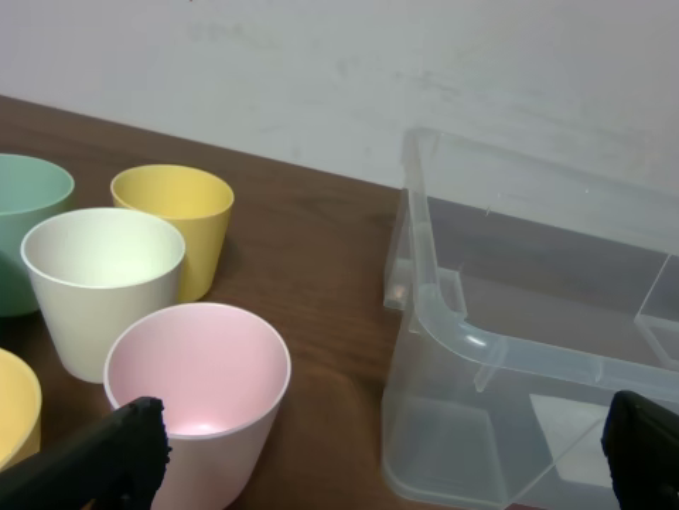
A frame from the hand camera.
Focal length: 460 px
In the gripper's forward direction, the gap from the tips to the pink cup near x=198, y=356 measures 0.120 m.
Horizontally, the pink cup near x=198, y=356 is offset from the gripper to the left.
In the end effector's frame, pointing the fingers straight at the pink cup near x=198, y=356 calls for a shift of 0.092 m left and 0.079 m down.
